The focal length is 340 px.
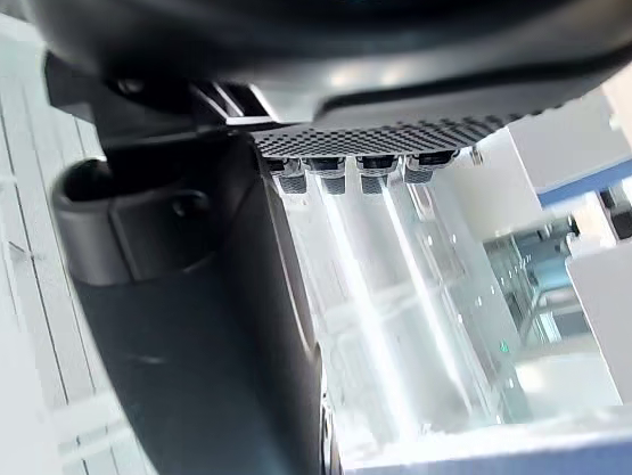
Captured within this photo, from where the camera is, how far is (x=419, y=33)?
4.5 centimetres

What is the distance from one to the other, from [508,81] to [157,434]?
0.081 metres

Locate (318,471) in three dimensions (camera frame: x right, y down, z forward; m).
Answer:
(0.001, 0.052, 0.075)

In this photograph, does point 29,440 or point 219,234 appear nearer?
point 219,234

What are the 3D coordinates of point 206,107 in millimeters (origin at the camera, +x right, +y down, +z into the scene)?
(-17, -20, 55)

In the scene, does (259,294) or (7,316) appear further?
(7,316)

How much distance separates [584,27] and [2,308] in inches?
74.71

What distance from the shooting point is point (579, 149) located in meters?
1.061

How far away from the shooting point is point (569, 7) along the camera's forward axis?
0.042 m

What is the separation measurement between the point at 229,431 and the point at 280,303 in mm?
24

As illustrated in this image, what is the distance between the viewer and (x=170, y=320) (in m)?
0.055

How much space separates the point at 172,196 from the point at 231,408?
0.122ft

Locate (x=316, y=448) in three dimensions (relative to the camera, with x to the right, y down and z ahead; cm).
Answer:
(0.0, 4.6, 7.4)

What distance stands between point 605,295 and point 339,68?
4.430 ft

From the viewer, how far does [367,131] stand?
0.227 feet

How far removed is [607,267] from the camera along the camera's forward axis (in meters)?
1.028

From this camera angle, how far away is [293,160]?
10.2cm

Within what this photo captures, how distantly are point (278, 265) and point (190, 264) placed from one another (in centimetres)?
1.9

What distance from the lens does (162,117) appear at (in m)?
0.054

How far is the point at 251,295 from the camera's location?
0.060 meters

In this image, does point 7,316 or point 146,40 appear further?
point 7,316
